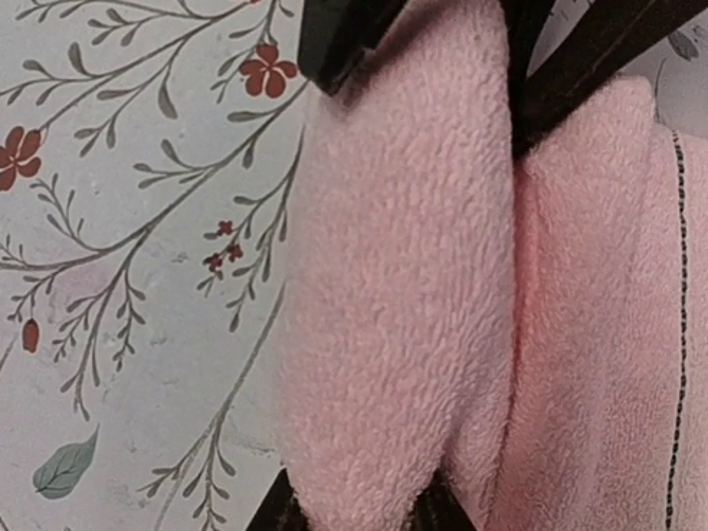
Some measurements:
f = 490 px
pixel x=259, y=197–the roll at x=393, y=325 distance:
5.6 cm.
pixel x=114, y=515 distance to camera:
10.4 cm.
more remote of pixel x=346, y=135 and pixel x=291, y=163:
Pixel x=291, y=163.
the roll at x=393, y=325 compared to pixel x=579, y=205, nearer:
The roll at x=393, y=325.
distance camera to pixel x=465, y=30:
7.9 cm.
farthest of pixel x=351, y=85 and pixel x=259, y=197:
Pixel x=259, y=197.
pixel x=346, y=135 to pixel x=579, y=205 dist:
5.2 cm.
